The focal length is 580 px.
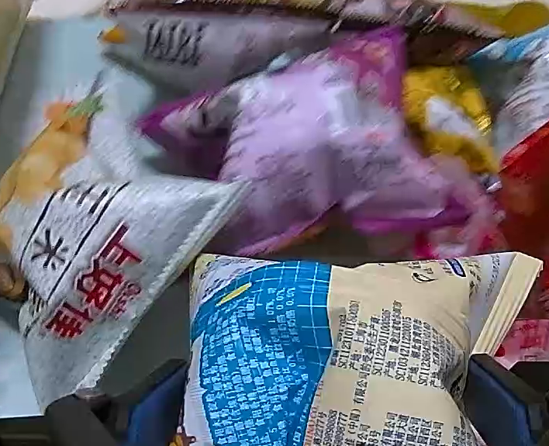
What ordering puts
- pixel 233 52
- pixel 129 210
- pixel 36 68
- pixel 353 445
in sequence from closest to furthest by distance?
pixel 353 445 → pixel 129 210 → pixel 233 52 → pixel 36 68

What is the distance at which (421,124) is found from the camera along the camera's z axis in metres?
0.292

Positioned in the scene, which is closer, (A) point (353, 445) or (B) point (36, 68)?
(A) point (353, 445)

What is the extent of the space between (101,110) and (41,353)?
0.333ft

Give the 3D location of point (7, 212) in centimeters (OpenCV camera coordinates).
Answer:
(-10.4, -0.4, 20.7)

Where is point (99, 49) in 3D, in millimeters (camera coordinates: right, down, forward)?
(-119, -116, 364)

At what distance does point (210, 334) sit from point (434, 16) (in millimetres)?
251

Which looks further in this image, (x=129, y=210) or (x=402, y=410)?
(x=129, y=210)

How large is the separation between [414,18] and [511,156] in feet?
0.328

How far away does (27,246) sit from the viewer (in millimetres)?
200

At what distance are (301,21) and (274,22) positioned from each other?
14 mm

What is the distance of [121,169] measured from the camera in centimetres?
22.6

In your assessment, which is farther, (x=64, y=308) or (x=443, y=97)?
(x=443, y=97)

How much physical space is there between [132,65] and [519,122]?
0.796ft

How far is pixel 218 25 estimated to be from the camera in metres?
0.283

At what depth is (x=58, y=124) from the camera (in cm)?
22.3

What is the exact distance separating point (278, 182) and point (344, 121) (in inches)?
1.40

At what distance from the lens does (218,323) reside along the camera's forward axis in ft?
0.437

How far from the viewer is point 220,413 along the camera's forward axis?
0.401 ft

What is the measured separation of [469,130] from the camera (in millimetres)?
300

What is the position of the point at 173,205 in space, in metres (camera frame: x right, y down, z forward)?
(-0.034, -0.006, 0.192)

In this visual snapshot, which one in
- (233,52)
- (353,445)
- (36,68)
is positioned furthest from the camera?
(36,68)

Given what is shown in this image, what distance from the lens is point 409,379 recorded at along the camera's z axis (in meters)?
0.117
